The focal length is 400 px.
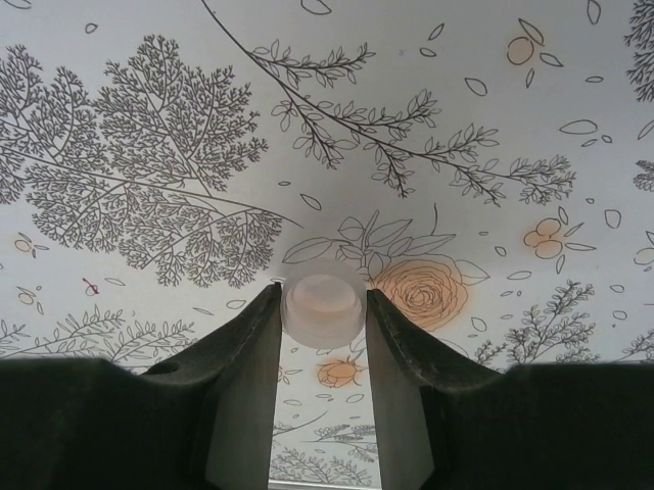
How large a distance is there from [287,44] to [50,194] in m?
0.099

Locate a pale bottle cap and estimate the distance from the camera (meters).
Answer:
(323, 306), 0.154 meters

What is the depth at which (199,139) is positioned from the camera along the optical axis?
0.423 ft

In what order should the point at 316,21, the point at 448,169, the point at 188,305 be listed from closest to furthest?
the point at 316,21
the point at 448,169
the point at 188,305

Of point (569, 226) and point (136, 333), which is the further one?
point (136, 333)

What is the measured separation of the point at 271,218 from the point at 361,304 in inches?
1.84

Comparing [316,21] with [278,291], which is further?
[278,291]

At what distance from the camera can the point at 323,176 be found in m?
0.135

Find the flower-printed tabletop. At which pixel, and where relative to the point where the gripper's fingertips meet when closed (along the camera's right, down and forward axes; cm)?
[152, 154], offset (-5.7, -4.9, -1.7)

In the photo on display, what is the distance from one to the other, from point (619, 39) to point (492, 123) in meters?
0.038

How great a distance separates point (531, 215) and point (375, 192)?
0.184 feet

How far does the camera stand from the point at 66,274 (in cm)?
16.0

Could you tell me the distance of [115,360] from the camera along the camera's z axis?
18.7 centimetres

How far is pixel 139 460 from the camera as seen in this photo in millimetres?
41

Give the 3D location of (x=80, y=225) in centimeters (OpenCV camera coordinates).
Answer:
(-9.2, -0.7, 14.8)

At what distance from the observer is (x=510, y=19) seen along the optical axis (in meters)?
0.109

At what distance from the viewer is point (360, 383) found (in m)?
0.192

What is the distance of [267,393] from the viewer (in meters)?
0.101

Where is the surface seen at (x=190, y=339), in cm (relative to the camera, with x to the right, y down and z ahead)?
(-6.2, 4.3, 17.8)
